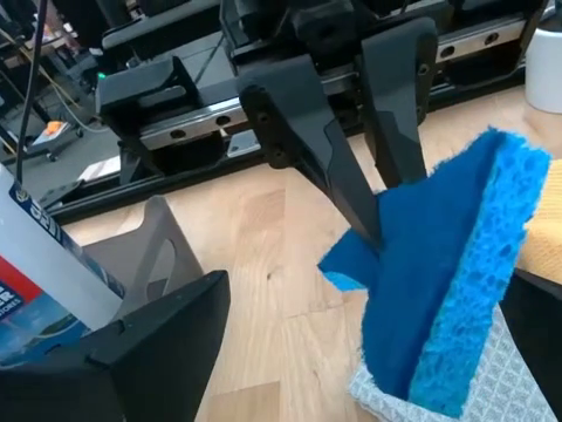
> Suppose a radar at the camera lens pinged once. Would the echo off the white bottle at pixel column 33, row 293 arrive before the echo off the blue sponge?
no
> Viewing this photo upside down, on which side of the white bottle at pixel column 33, row 293 does the blue sponge appear: right or left?
left
> If the two were slid sideways, each keeping its distance from the camera, until they overlapped in the picture, which of the white bottle at pixel column 33, row 293 or the blue sponge would be on top?
the blue sponge
> If the white bottle at pixel column 33, row 293 were pushed straight away from the blue sponge, which way would it move from the camera's view, right or left?
left
